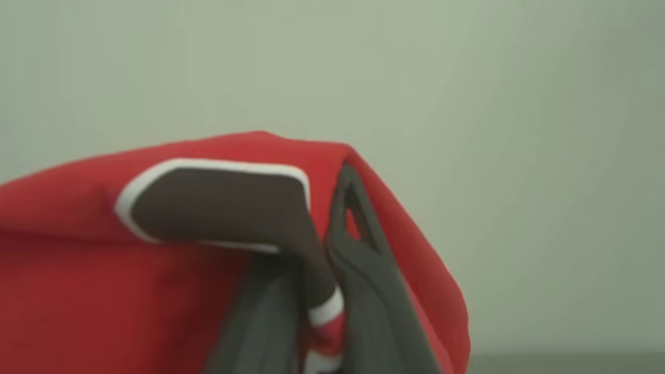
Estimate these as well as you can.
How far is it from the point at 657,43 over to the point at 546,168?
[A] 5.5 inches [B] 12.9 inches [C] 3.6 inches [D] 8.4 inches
D
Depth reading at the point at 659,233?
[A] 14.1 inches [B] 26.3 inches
B
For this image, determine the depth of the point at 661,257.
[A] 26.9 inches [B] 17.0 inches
A
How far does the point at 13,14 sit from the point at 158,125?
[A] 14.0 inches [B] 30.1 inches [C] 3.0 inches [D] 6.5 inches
D
